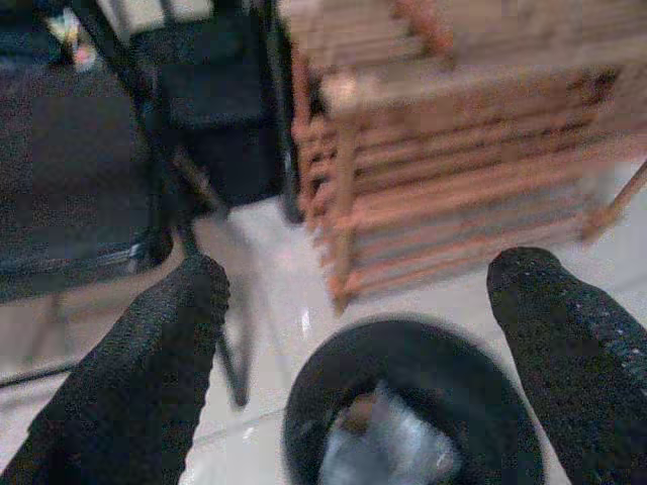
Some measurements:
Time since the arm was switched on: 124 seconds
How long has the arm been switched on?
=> The arm has been switched on for 124 seconds.
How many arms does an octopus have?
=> Eight arms
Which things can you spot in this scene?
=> I can see a black bin with whitish material in it, a slatted wooden rack, a dark chair, a shiny tiled floor and two dark gripper fingers.
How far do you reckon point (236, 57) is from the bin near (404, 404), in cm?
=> 71.3
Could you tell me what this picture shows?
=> It is a blurry view between two dark gripper fingers of a round black bin on a pale tiled floor, with a slatted wooden rack behind it and a dark folding chair to the left.
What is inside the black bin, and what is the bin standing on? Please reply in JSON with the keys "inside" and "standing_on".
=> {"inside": "crumpled whitish, plastic-looking material and something brownish", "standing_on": "pale tiled floor"}
